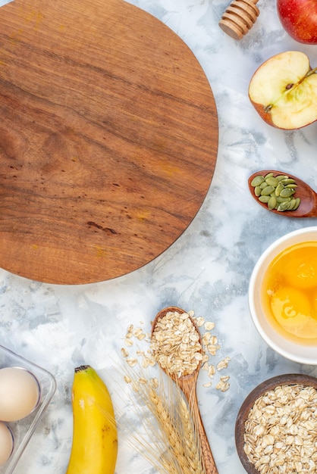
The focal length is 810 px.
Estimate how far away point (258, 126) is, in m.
0.70
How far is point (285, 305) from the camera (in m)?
0.67
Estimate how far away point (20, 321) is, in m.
0.71
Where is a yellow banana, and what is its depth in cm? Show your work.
Location: (92, 425)
Endpoints: (89, 366), (95, 473)
Apparent size = √((95 - 89)² + (473 - 366)²) = 107 px
True size ≈ 9.2 cm
Distance = focal length × true size / apparent size = 810 × 9.2 / 107 = 69.6 cm
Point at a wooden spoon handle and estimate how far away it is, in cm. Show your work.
Location: (199, 427)
Endpoints: (185, 379), (212, 473)
Apparent size = √((212 - 185)² + (473 - 379)²) = 98 px
True size ≈ 8.4 cm
Distance = focal length × true size / apparent size = 810 × 8.4 / 98 = 69.4 cm
